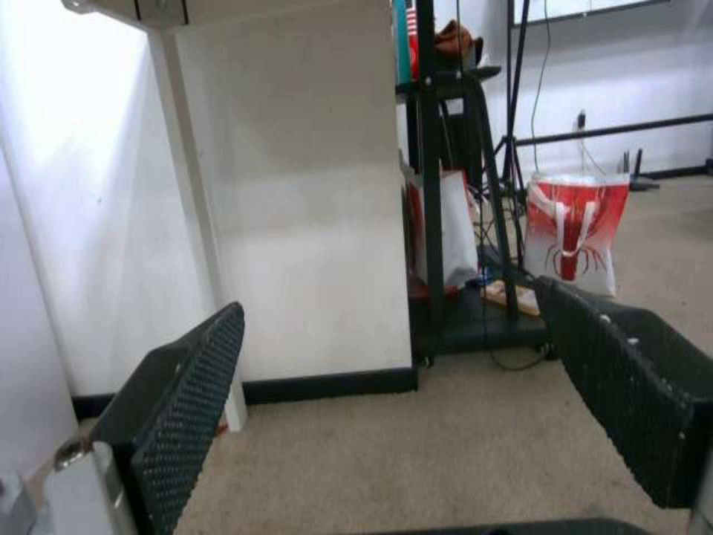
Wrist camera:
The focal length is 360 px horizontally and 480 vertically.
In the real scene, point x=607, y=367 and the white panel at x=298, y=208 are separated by 30.8 inches, point to point.
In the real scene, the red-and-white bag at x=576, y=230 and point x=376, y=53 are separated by 33.5 inches, point to point.
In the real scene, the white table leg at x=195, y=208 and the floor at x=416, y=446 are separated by 23.0 inches, point to point.
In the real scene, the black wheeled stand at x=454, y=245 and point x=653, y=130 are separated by 103.0 inches, point to point.
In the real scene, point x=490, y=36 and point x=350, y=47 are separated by 86.6 inches, point to point.
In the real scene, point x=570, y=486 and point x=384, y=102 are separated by 25.7 inches, point to point.
